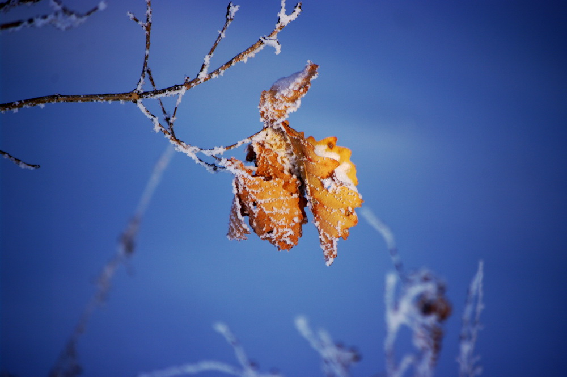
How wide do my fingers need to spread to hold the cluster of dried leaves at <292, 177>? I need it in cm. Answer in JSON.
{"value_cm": 7.0}

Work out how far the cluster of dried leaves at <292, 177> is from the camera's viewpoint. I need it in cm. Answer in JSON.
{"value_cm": 21.3}

